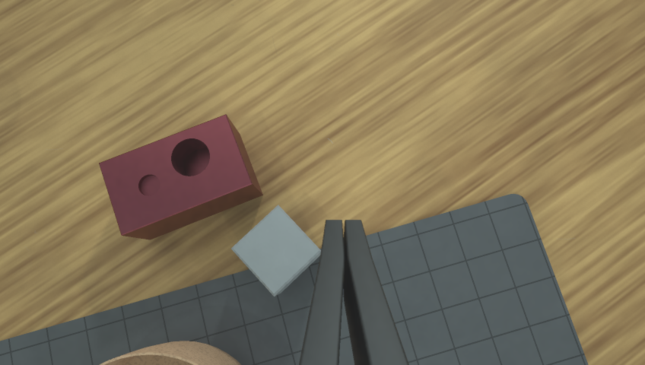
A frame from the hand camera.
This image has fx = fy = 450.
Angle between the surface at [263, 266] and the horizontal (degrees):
0
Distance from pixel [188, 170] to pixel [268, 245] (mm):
71
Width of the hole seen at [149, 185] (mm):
12
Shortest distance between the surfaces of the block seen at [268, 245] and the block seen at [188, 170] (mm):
17
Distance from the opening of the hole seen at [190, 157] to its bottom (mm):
22
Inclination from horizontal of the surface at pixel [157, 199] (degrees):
0
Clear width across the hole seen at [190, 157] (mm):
21
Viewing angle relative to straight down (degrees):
11
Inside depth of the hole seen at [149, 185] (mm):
3
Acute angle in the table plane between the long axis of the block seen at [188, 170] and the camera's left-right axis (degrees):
22
